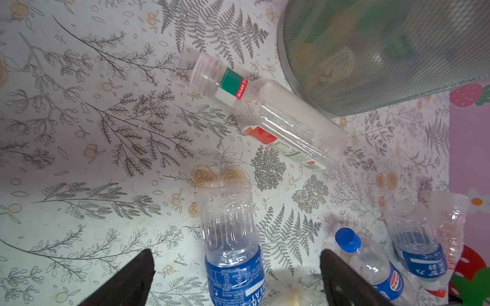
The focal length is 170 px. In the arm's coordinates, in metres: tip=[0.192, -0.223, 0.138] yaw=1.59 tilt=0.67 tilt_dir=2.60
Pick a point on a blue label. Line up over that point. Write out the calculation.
Blue label: at (237, 284)
Spot straight below the gripper: (201, 212)
Error right in the picture ≈ 0.027 m
Error up in the picture ≈ -0.057 m
Picture right, in the arm's axes = (cos(yaw), sin(yaw)) = (cos(1.59), sin(1.59)) = (-0.019, 1.000)
Picture up, in the arm's axes = (-sin(yaw), cos(yaw)) = (-1.000, -0.019)
Move = error right · picture right + error up · picture up = 0.027 · (-0.019, 1.000) + (-0.057) · (-1.000, -0.019) = (0.056, 0.028) m
New position = tip + move = (0.192, -0.223) + (0.056, 0.028) = (0.248, -0.195) m
Length of the move = √(0.056² + 0.028²) = 0.063 m
Lined up before the move (within 0.02 m)? 0.063 ≥ 0.02, so no
